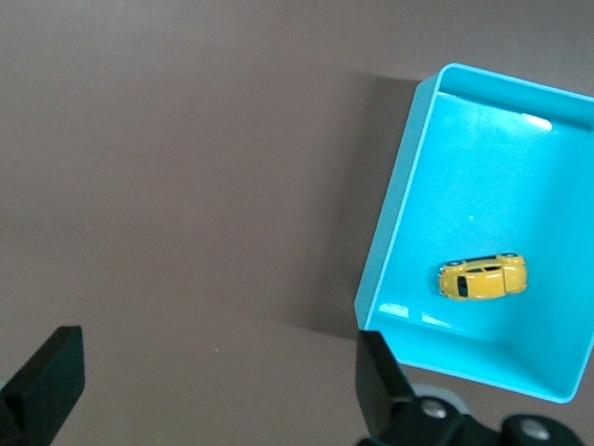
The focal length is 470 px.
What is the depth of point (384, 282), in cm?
59.5
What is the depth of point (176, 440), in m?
0.637
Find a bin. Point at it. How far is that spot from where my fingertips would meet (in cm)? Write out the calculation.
Where the fingertips would meet: at (223, 340), depth ~ 16.4 cm
Bin: at (395, 205), depth ~ 50.3 cm
Forward = object depth - fingertip depth = 50.3 - 16.4 = 33.9 cm
Right of the fingertips ~ 16.3 cm
Down from the fingertips ~ -2.2 cm
Straight-line distance = sqrt(forward**2 + right**2 + down**2) = sqrt(33.9**2 + 16.3**2 + (-2.2)**2) = 37.7 cm
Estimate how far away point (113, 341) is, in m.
0.623
